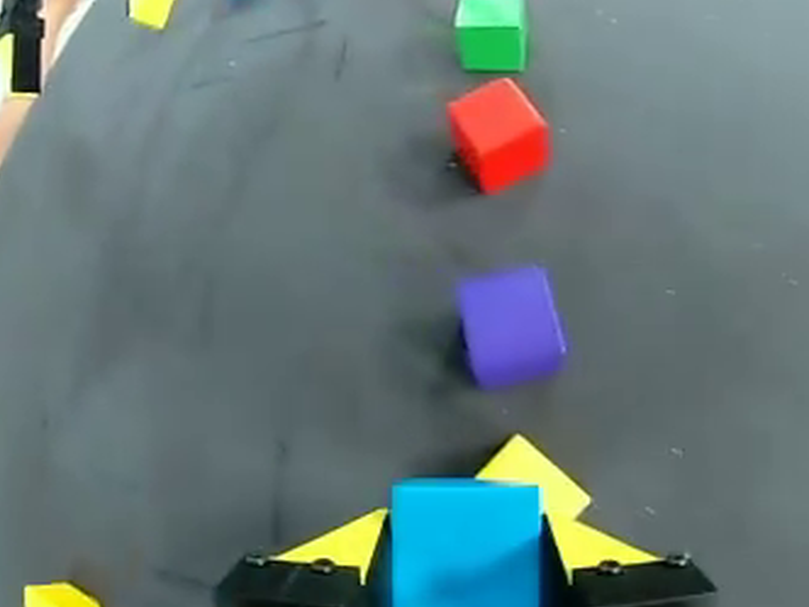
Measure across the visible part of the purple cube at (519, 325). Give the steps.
Real span ≈ 3.2 cm
Edges: (461, 337), (559, 317)
Span in pixels = sqrt((559 - 461)^2 + (337 - 317)^2) = 100 px
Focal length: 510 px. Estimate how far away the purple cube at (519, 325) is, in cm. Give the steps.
Distance = focal length * real span / span in pixels = 510 * 3.2 / 100 = 16.3 cm
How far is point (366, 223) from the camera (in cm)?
21.8
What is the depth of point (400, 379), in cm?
19.5
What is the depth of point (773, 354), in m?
0.176
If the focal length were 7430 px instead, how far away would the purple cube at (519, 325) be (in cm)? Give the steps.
Distance = focal length * real span / span in pixels = 7430 * 3.2 / 100 = 237.8 cm
